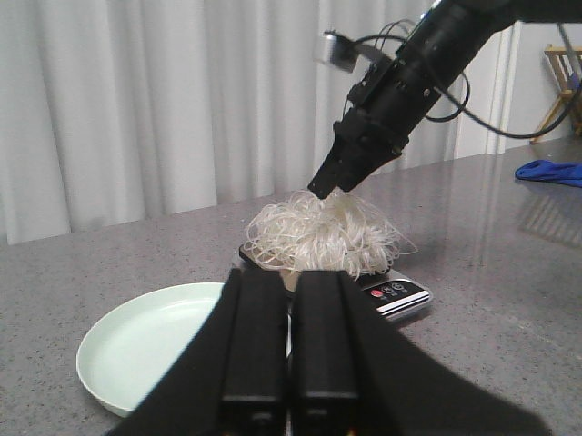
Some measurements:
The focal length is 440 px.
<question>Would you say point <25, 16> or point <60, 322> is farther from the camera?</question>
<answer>point <25, 16></answer>
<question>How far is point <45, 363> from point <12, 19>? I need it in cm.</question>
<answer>43.8 cm</answer>
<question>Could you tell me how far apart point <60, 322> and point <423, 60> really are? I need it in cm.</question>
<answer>43.3 cm</answer>
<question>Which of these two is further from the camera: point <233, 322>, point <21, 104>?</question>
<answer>point <21, 104></answer>
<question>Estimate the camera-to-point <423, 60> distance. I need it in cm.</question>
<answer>39.9 cm</answer>
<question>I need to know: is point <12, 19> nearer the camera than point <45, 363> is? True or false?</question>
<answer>false</answer>
